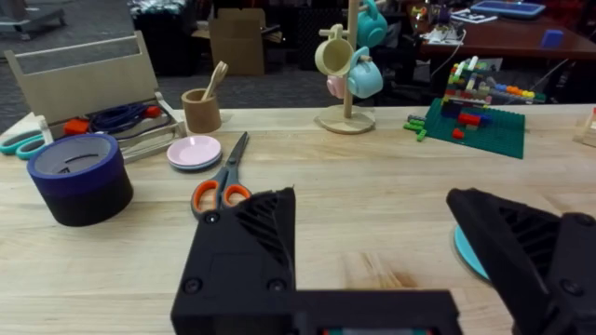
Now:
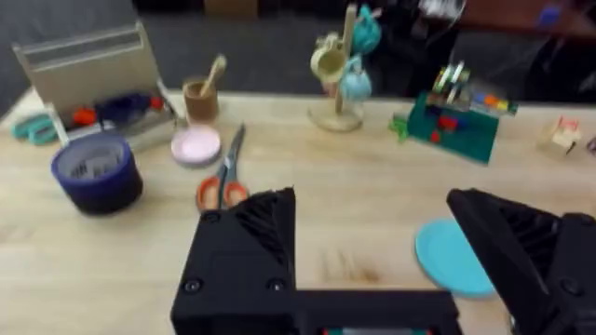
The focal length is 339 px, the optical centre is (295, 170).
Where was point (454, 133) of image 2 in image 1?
[478, 130]
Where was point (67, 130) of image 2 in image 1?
[55, 139]
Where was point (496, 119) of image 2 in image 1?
[522, 115]
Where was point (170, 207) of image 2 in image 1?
[163, 213]
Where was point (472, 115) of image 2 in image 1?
[494, 112]
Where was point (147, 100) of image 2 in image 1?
[143, 109]
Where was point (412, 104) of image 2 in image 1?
[427, 107]
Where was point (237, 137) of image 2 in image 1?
[240, 142]
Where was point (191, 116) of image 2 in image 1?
[191, 128]
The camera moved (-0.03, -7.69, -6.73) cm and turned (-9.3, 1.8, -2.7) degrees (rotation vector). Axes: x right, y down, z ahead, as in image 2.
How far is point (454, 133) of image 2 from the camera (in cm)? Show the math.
Same point in image 1: (478, 130)
Lens distortion: small
Corrected for the turn = (478, 130) rotated by (9.3, -1.8, 2.7) degrees = (473, 82)
Shift in y = 82 - 133 = -51 px
Pixels from centre = 82 - 170 = -88 px
Depth = (focal length * move down - pixels from centre * move ahead) / shift = (339 * (-7.69) - (-88) * (-6.73)) / (-51) = (-2606.91 - 592.24) / (-51) = -3199.15 / (-51) = 62.7 cm
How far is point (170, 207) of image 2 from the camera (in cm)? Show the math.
Same point in image 1: (163, 213)
Lens distortion: small
Corrected for the turn = (163, 213) rotated by (9.3, -1.8, 2.7) degrees = (151, 151)
Shift in y = 151 - 207 = -56 px
Pixels from centre = 151 - 170 = -19 px
Depth = (focal length * move down - pixels from centre * move ahead) / shift = (339 * (-7.69) - (-19) * (-6.73)) / (-56) = (-2606.91 - 127.87) / (-56) = -2734.78 / (-56) = 48.8 cm
